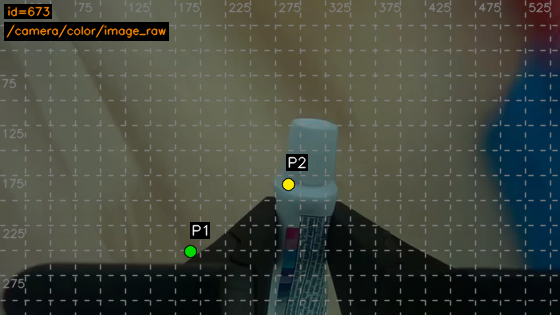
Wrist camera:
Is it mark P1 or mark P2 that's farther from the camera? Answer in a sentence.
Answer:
Mark P1 is farther.
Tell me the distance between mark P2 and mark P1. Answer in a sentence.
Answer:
I get 0.122 m.
